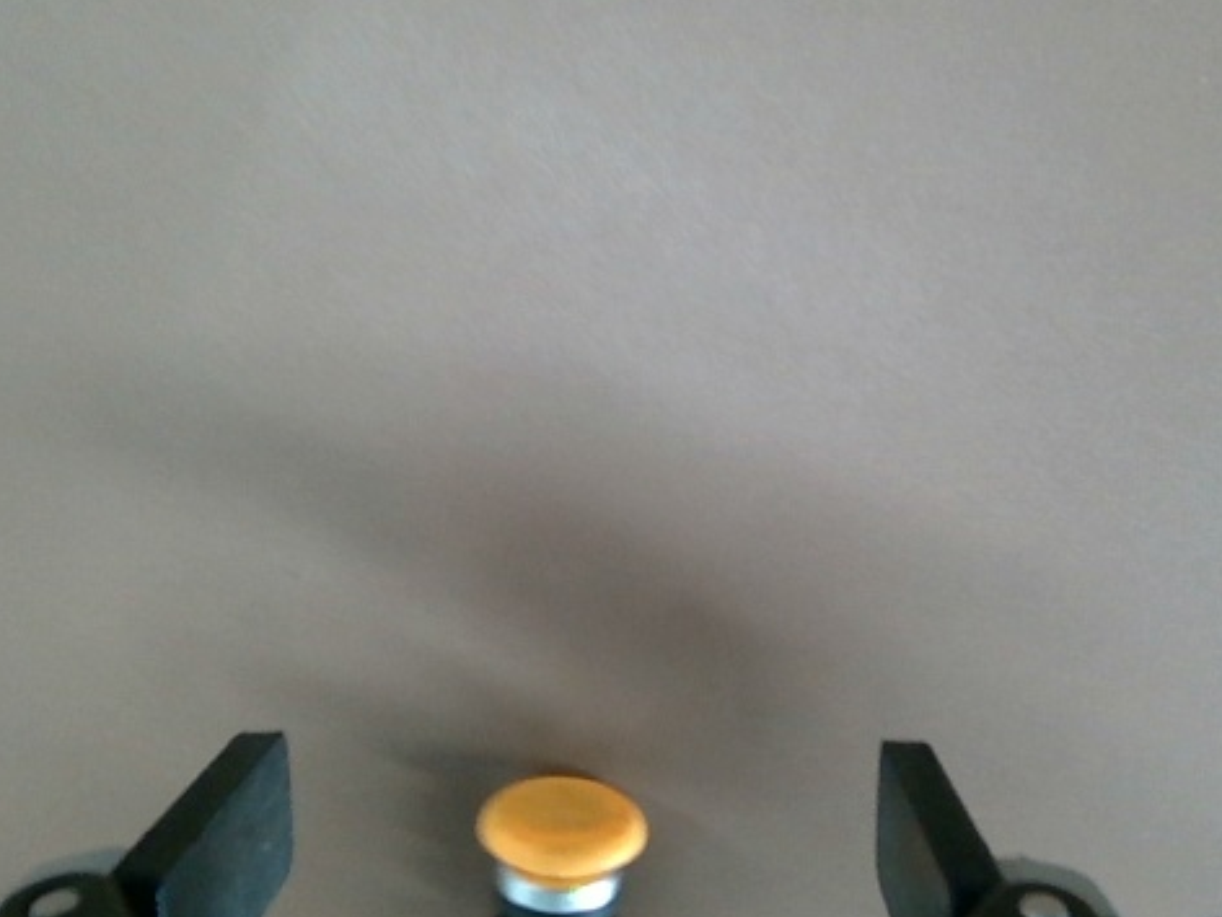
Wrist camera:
The z-distance from the camera to the orange-yellow cap seen at (x=563, y=830) is 23.6 cm.
In real life, the orange-yellow cap seen at (x=563, y=830) is about 4.0 cm long.
